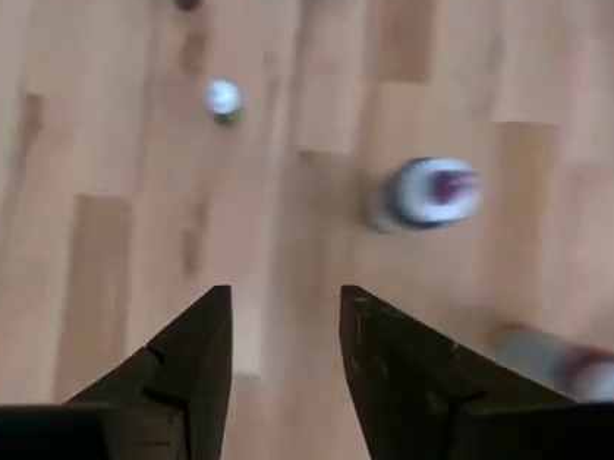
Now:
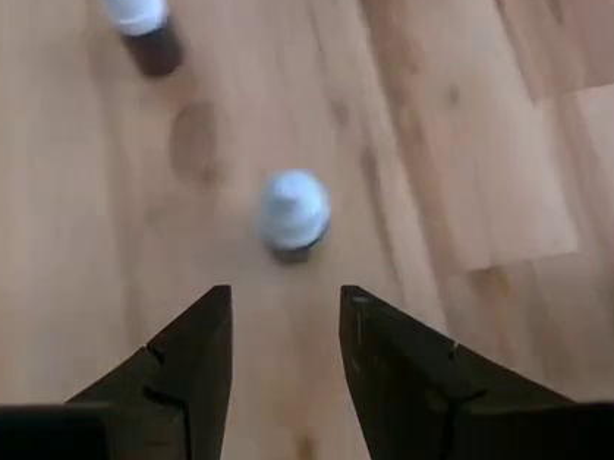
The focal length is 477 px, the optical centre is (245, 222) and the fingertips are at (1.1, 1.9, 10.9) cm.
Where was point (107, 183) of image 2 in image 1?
[145, 60]
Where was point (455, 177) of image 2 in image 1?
[310, 107]
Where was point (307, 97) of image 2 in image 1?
[255, 44]
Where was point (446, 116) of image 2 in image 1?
[319, 76]
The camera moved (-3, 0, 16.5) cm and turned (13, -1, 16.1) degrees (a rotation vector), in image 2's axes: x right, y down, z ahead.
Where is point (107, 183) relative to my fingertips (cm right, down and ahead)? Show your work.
Match in image 1: (145, 60)
Lens distortion: small
Corrected for the turn = (145, 60) rotated by (-13, 1, -16.1) degrees = (133, 204)
Disparity in x = 133 - 107 = 26 px
Pixels from centre = 133 - 245 = -112 px
Depth = (focal length × move right - pixels from centre × move ahead) / disparity = (477 × (-3) - (-112) × 16.5) / 26 = (-1431 - (-1848)) / 26 = 417 / 26 = 16.0 cm
Right of the camera = (x - centre x) × depth / focal length = (107 - 245) × 16.0 / 477 = -4.6 cm
Down from the camera = (y - centre y) × depth / focal length = (183 - 222) × 16.0 / 477 = -1.3 cm
From the fingertips = (right, down, depth) - fingertips = (-4.6, -1.3, 16.0) - (1.1, 1.9, 10.9) = (-5.7, -3.2, 5.1) cm
Between the fingers? no
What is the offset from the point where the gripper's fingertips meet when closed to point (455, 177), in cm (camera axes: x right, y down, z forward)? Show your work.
Match in image 1: (310, 107)
Lens distortion: small
Corrected for the turn = (310, 107) rotated by (-13, 1, -16.1) degrees = (298, 202)
Disparity in x = 298 - 455 = -157 px
Pixels from centre = 298 - 245 = 53 px
Depth = (focal length × move right - pixels from centre × move ahead) / disparity = (477 × (-3) - 53 × 16.5) / (-157) = (-1431 - 874.5) / (-157) = -2305.5 / (-157) = 14.7 cm
Right of the camera = (x - centre x) × depth / focal length = (455 - 245) × 14.7 / 477 = 6.5 cm
Down from the camera = (y - centre y) × depth / focal length = (177 - 222) × 14.7 / 477 = -1.4 cm
From the fingertips = (right, down, depth) - fingertips = (6.5, -1.4, 14.7) - (1.1, 1.9, 10.9) = (5.4, -3.3, 3.8) cm
Between the fingers? no
